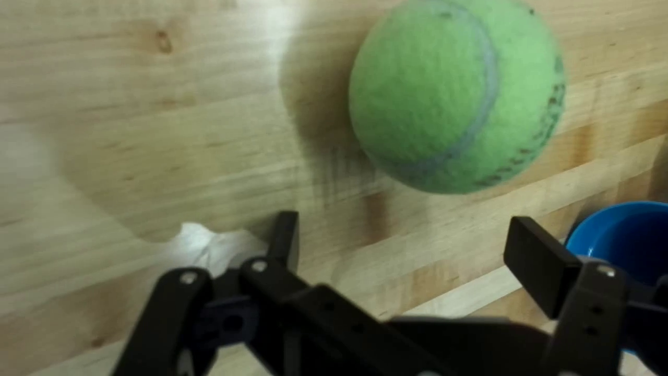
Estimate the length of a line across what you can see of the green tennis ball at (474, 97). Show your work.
Actual span ~ 5.9 cm
Opposite edges: (348, 97), (565, 97)
Apparent span = 565 - 348 = 217 px
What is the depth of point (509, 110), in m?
0.09
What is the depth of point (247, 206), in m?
0.15
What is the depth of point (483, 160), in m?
0.10
